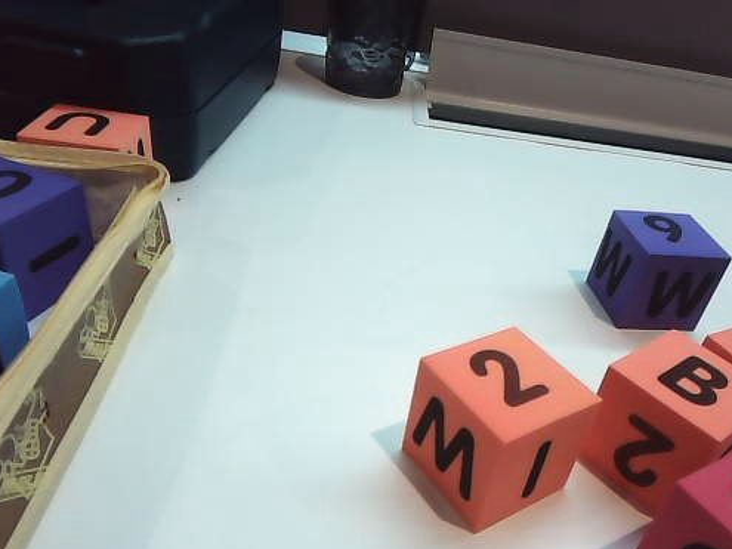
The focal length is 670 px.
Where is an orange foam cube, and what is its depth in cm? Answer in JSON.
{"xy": [678, 407], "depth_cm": 25.7}
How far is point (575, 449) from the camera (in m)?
0.264
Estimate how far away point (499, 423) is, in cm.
23.2
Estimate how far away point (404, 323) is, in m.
0.357
